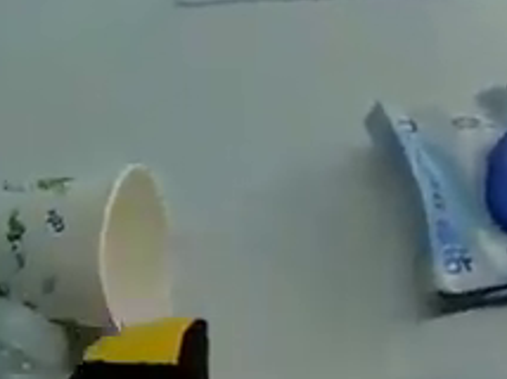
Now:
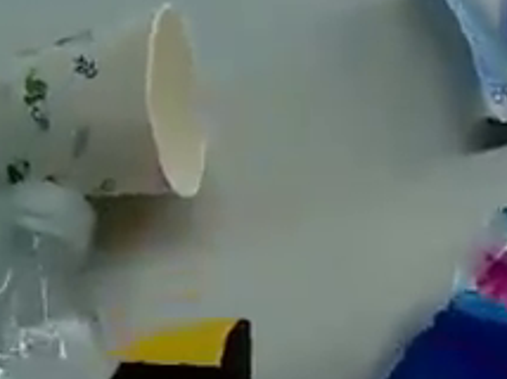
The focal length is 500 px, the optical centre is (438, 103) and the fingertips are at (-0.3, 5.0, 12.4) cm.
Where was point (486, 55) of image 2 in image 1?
[452, 218]
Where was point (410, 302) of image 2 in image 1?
out of view
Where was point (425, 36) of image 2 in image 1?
[396, 195]
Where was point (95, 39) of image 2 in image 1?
[68, 192]
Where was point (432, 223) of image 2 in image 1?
out of view
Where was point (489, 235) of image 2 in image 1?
out of view
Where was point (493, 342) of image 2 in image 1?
out of view
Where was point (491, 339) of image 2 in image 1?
out of view
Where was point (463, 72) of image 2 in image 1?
[421, 239]
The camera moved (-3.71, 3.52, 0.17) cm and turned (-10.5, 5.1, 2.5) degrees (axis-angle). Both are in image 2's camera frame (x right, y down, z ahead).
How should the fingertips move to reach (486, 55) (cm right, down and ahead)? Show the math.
Same point in image 1: (452, 218)
Lens distortion: small
Without the rotation = (452, 218) rotated by (10.5, -5.1, -2.5) degrees = (410, 125)
Disparity in x = 410 - 486 = -76 px
Pixels from centre = 410 - 438 = -28 px
Depth = (focal length * move right - pixels from centre * move ahead) / disparity = (500 * (-3.71) - (-28) * 0.17) / (-76) = (-1855 - (-4.76)) / (-76) = -1850.24 / (-76) = 24.3 cm
Right of the camera = (x - centre x) * depth / focal length = (486 - 438) * 24.3 / 500 = 2.3 cm
Down from the camera = (y - centre y) * depth / focal length = (55 - 103) * 24.3 / 500 = -2.3 cm
Offset = (right, down, depth) - fingertips = (2.3, -2.3, 24.3) - (-0.3, 5.0, 12.4) = (2.6, -7.3, 11.9) cm
If I closed now, would that point be between the fingertips? no
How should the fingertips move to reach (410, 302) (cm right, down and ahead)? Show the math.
Same point in image 1: out of view, so can't triangulate
Depth: about 17.4 cm
Right of the camera: about -1.0 cm
Down from the camera: about 7.3 cm
Offset = (right, down, depth) - fingertips = (-1.0, 7.3, 17.4) - (-0.3, 5.0, 12.4) = (-0.7, 2.3, 5.0) cm
If I closed now, would that point be between the fingertips? no
